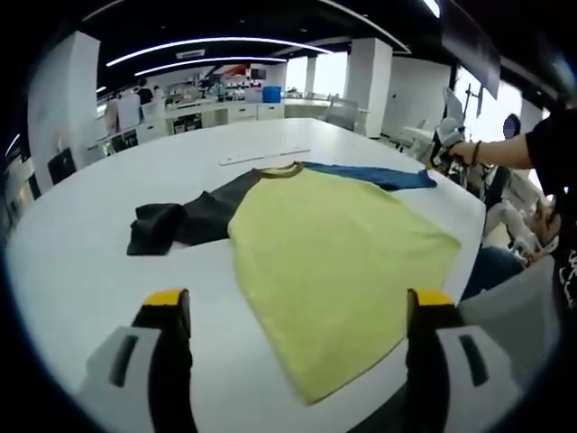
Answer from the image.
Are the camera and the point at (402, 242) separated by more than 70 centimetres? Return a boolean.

False

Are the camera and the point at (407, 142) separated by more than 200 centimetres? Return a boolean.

True

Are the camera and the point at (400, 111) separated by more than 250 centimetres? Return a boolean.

True

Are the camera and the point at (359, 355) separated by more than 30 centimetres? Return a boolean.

False

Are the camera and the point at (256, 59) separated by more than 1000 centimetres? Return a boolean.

False

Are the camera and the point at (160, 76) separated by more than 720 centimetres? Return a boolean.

False

